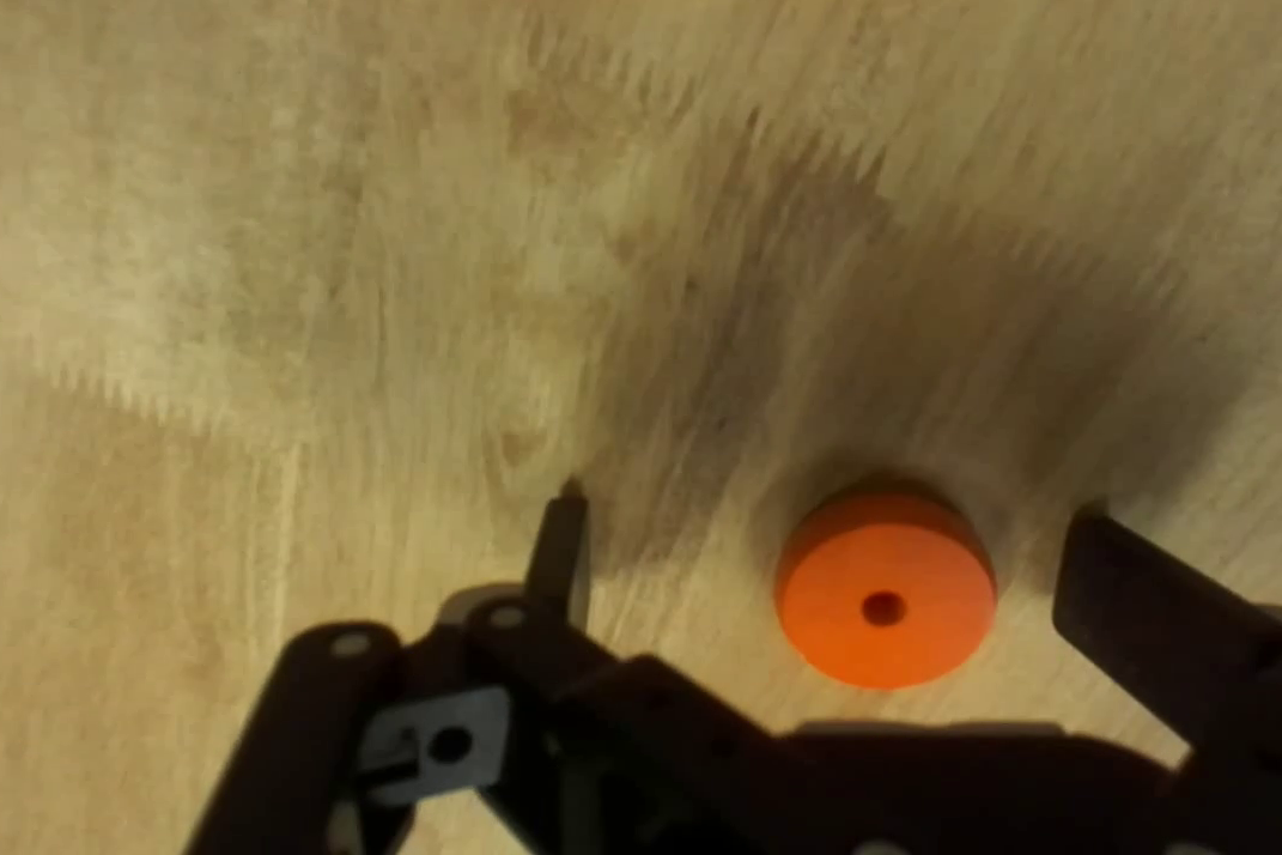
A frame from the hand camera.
Prompt: For a two-finger grasp, how wide is the orange disc at [885, 587]? Round it. Reply in plain English.
Response: Best guess: 4 cm.

